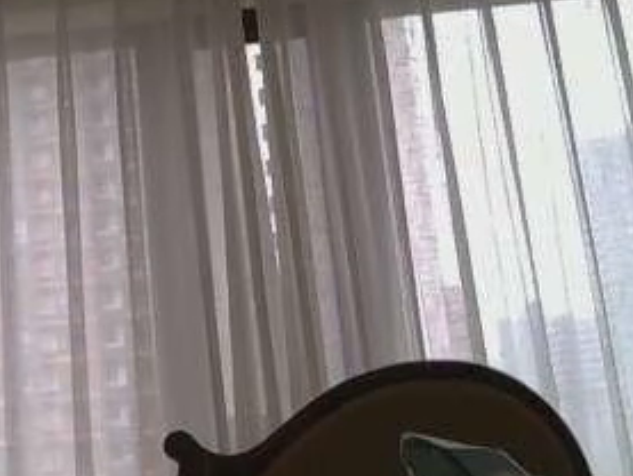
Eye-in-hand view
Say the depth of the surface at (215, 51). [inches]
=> Around 103.3 in.
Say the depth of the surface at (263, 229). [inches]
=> Around 99.0 in.
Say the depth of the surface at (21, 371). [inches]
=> Around 93.4 in.
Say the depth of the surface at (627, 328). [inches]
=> Around 98.8 in.
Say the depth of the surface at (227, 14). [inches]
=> Around 104.4 in.
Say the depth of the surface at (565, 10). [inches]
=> Around 106.9 in.
